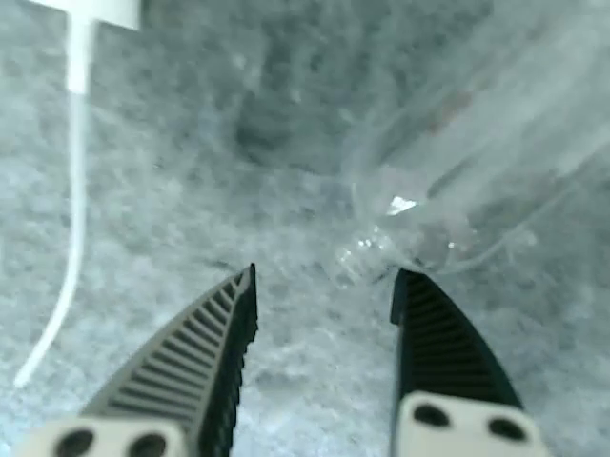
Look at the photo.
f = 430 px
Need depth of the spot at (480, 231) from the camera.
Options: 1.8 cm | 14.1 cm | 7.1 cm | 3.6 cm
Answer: 14.1 cm
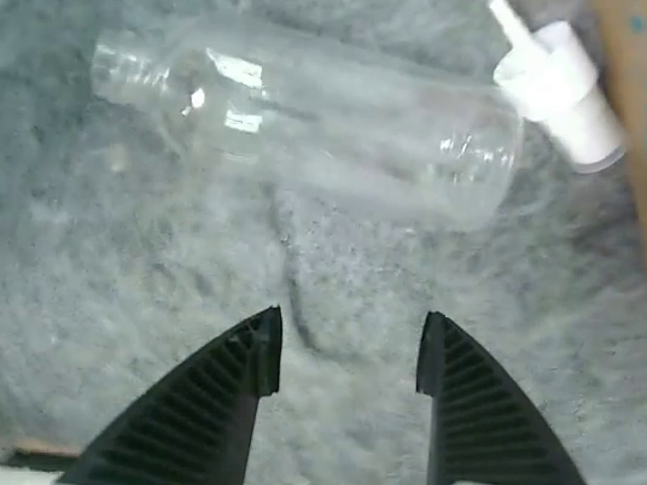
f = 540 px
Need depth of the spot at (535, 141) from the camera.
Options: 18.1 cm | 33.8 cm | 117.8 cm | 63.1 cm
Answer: 18.1 cm
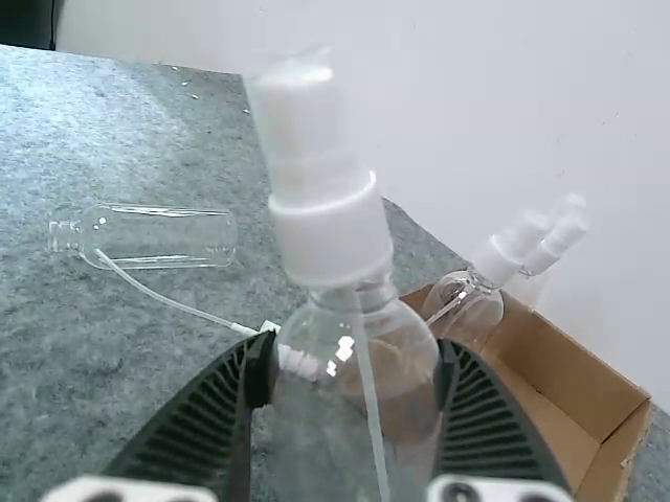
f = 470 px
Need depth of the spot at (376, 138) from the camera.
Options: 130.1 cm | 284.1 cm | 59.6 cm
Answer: 59.6 cm
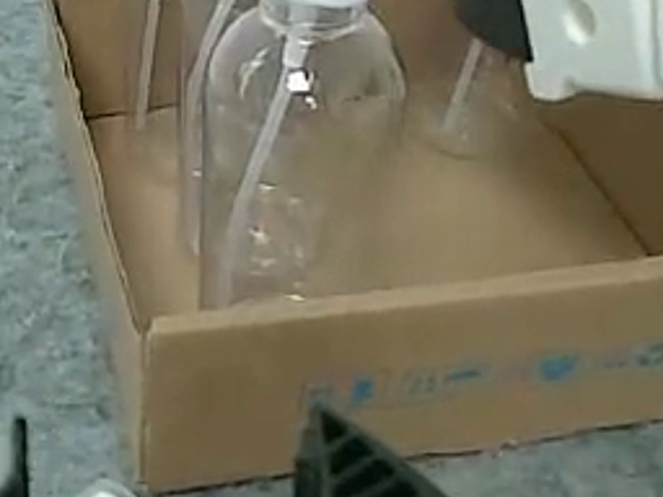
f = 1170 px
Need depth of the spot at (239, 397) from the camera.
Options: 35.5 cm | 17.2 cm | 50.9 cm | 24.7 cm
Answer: 24.7 cm
